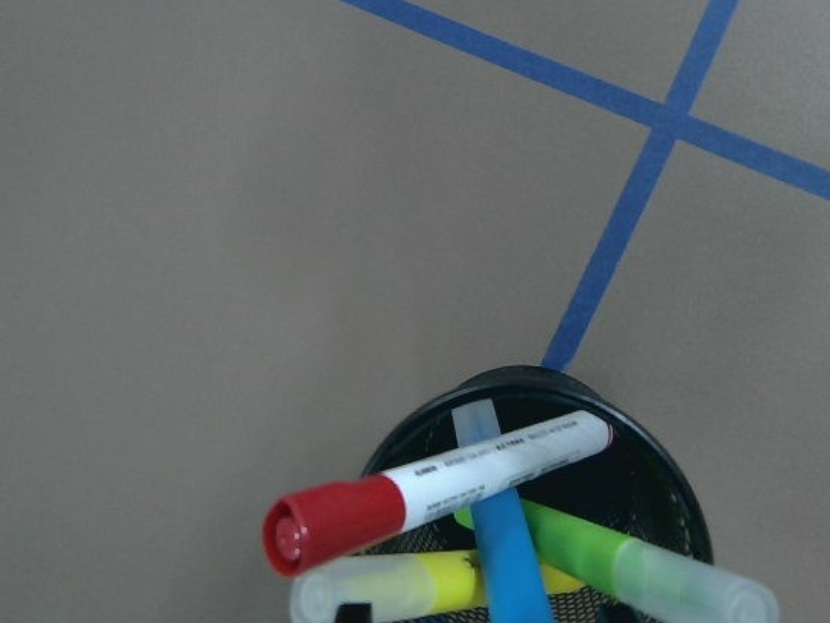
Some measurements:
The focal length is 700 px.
### Which is horizontally closer to the image's right edge, the red cap at (316, 524) or the green pen at (668, 585)?
A: the red cap
B: the green pen
B

### If each half of the frame held a separate inventory, which half's inventory, right or left, would be missing the green pen at (668, 585)?
A: left
B: right
A

